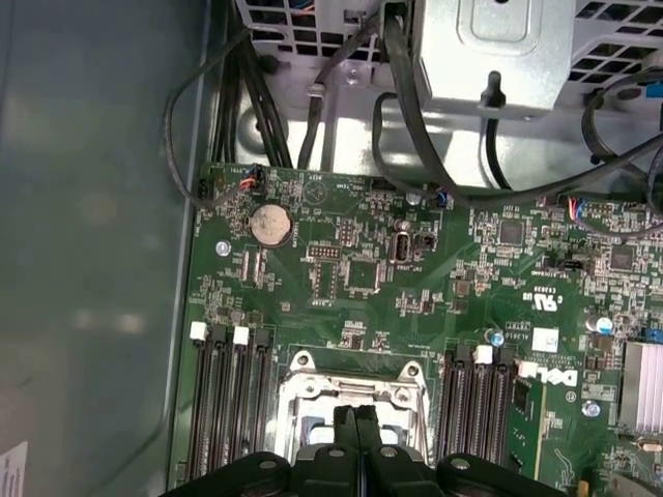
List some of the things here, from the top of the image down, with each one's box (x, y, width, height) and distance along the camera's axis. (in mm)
silver heat sink: [413, 0, 163, 119], 130 mm
black cable: [383, 18, 280, 190], 141 mm
black cable: [581, 69, 82, 114], 198 mm
black cable: [485, 119, 28, 72], 214 mm
black cable: [646, 148, 17, 68], 202 mm
green circuit board: [169, 168, 494, 327], 211 mm
silver heat sink: [621, 343, 42, 90], 199 mm
black memory slot: [185, 343, 20, 138], 206 mm
black memory slot: [208, 343, 21, 128], 207 mm
black memory slot: [215, 344, 20, 124], 205 mm
black memory slot: [229, 345, 22, 117], 206 mm
black memory slot: [250, 347, 19, 105], 207 mm
black memory slot: [437, 353, 17, 107], 205 mm
black memory slot: [449, 361, 23, 93], 206 mm
black memory slot: [465, 364, 28, 94], 206 mm
black memory slot: [484, 364, 29, 100], 203 mm

